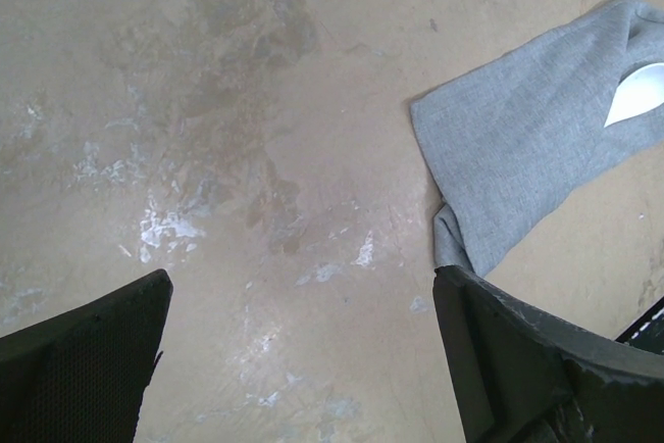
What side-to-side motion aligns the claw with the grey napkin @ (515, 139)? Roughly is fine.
6 in to the right.
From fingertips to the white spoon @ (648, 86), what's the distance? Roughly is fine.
15 in.
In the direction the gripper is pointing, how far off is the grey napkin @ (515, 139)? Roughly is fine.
8 in.
